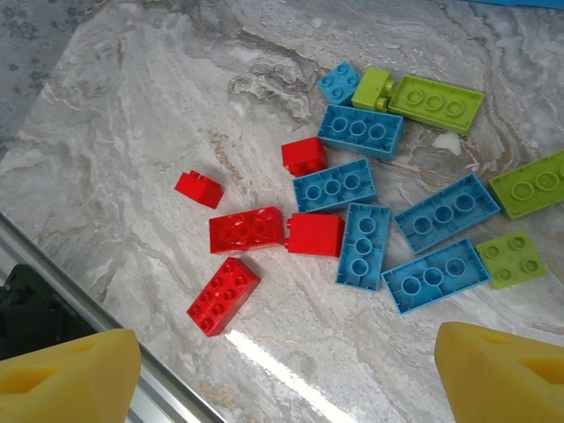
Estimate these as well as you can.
- Which way should the gripper move sideways to back away from the yellow-green plastic brick at (530, 189), right or left, from the camera's view?
- Left.
- Say someone nudges the yellow-green plastic brick at (530, 189) straight away from the middle of the picture. Would it slide left or right?
- Right.
